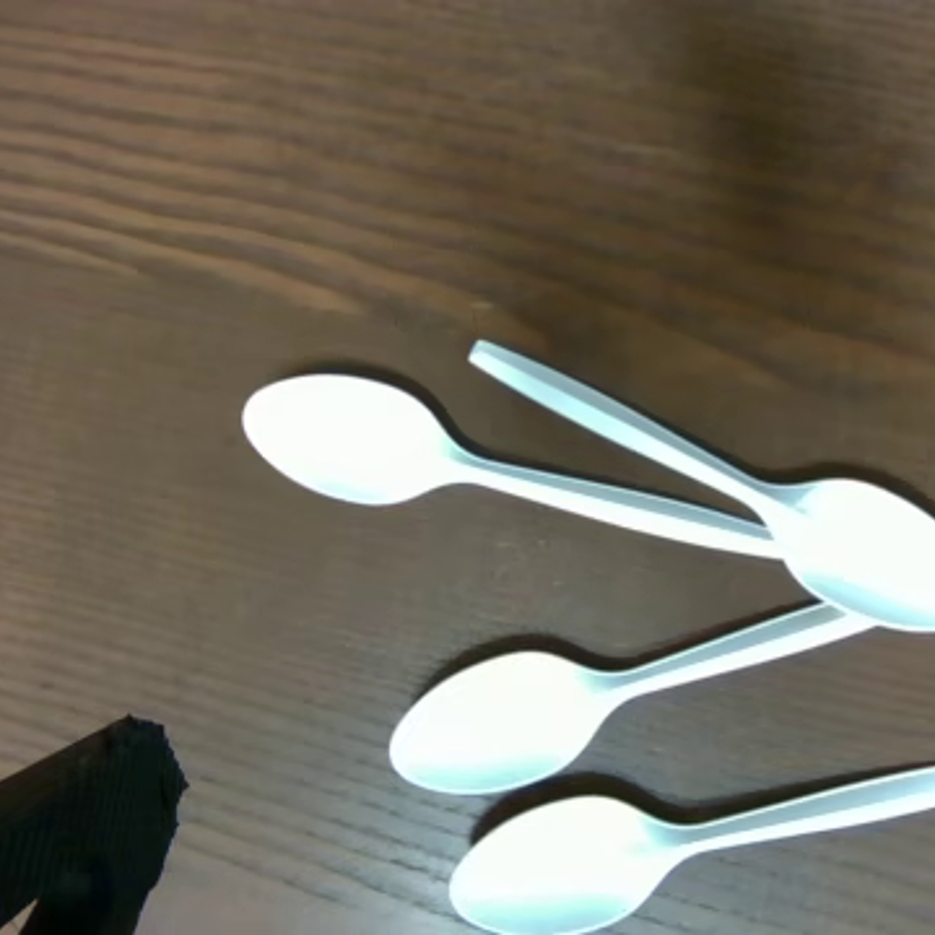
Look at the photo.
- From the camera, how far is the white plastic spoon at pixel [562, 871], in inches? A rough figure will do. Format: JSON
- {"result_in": 10}
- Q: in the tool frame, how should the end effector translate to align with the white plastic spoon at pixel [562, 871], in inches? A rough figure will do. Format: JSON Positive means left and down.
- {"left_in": 0, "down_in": 6}
